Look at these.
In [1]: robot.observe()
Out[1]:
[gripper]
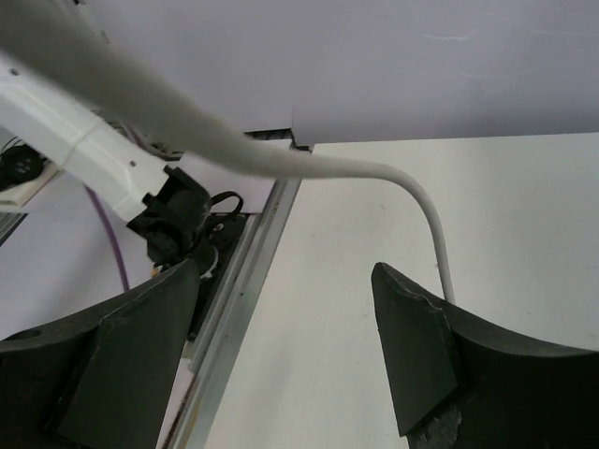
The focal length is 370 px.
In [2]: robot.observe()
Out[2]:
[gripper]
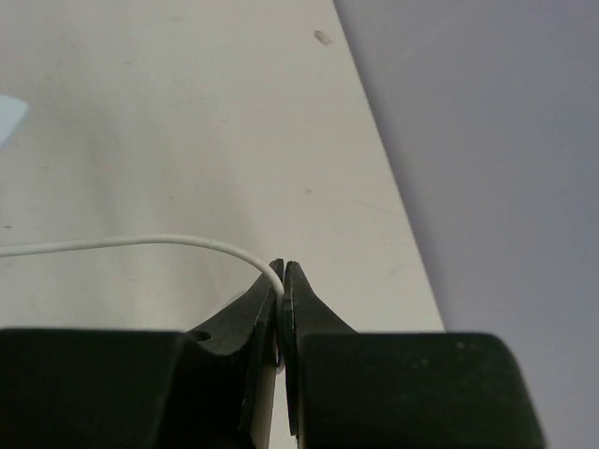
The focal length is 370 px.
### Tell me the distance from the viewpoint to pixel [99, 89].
~38.4 cm.

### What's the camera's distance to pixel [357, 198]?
~53.1 cm.

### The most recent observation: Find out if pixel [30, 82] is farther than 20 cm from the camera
Yes.

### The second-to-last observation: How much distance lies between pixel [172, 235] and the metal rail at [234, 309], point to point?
~12.5 cm.

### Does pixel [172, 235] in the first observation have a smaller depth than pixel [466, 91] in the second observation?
Yes.

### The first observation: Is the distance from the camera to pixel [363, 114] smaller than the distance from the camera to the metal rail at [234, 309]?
No.

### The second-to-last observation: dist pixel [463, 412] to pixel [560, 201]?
~47.8 cm.

